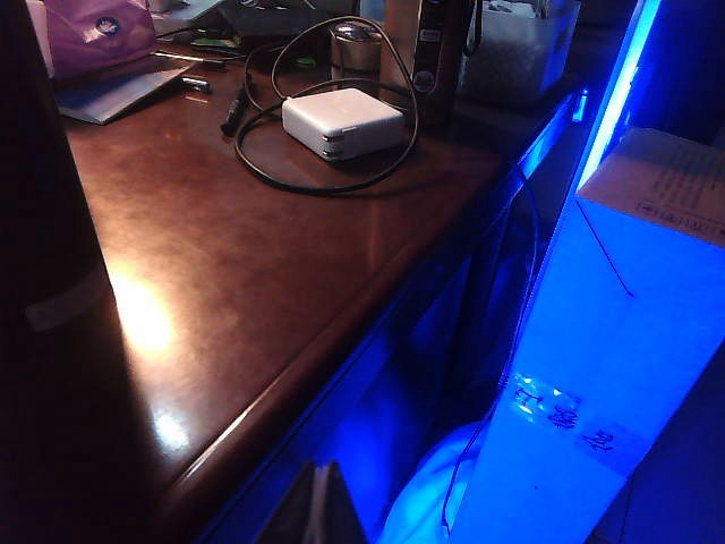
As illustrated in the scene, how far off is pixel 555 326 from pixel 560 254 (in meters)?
0.06

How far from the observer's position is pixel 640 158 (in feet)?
1.27

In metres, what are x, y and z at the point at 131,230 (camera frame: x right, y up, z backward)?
(-0.147, 0.025, -0.321)

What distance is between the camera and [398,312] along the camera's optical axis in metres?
0.31

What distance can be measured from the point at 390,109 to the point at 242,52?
27.6 cm

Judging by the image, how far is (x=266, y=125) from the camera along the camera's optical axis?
1.521 ft

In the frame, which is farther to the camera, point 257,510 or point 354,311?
point 354,311

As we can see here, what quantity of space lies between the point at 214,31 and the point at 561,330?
545 millimetres

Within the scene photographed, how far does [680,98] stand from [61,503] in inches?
29.00

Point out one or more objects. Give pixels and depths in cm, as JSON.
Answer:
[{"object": "thermos", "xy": [40, 261], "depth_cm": 21.2}, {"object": "cardboard box", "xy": [657, 183], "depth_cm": 35.4}]

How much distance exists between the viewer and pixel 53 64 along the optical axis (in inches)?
17.85

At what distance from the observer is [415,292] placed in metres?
0.32

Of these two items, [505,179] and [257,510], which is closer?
[257,510]

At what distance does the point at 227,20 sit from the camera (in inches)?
24.77

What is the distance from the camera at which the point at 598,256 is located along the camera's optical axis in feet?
1.11

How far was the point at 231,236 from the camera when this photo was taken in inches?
12.68

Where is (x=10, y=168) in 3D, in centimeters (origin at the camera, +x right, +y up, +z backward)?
(-13.0, 3.7, -18.7)

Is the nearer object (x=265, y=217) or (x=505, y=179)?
(x=265, y=217)
